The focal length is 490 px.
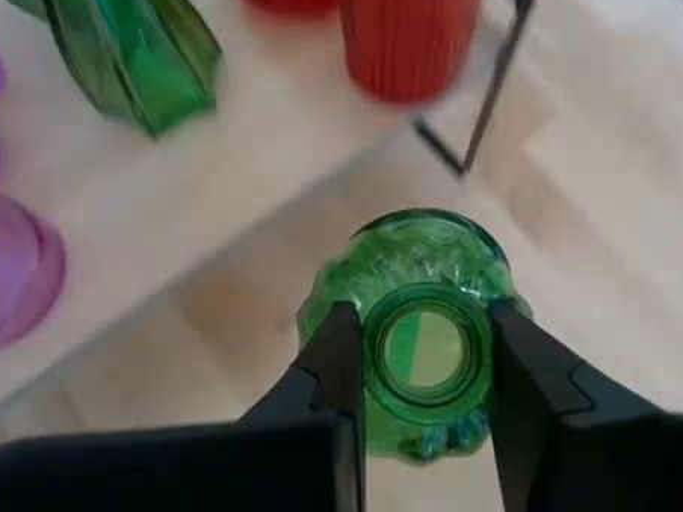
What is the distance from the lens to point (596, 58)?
0.405 m

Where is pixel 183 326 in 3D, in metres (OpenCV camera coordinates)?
(-0.115, 0.052, 0.368)

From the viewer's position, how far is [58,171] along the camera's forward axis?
238 mm

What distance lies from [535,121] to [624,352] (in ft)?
0.633

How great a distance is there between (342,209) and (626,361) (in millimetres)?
237

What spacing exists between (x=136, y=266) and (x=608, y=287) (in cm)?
31.8

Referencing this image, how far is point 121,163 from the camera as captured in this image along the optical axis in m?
0.236

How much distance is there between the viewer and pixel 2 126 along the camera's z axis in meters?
0.246

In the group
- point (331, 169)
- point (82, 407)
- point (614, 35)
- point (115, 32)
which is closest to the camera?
point (115, 32)

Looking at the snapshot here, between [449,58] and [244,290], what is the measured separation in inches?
9.05

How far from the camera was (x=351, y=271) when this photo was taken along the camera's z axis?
11.3 cm

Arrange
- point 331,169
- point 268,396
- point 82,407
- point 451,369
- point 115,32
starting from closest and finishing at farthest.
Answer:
point 268,396 < point 451,369 < point 115,32 < point 331,169 < point 82,407

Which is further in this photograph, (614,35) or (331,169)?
(614,35)

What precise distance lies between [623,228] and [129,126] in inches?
13.58

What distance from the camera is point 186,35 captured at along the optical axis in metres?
0.222

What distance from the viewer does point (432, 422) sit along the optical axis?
0.097 meters

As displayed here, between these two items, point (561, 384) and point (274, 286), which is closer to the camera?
point (561, 384)

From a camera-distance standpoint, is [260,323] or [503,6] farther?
[260,323]

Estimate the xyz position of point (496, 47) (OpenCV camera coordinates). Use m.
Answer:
(0.077, -0.104, 0.238)

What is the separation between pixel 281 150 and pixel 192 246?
60 mm

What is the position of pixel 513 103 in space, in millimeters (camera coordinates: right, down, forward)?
(143, -127, 398)

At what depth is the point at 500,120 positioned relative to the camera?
395 millimetres

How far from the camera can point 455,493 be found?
32.3cm
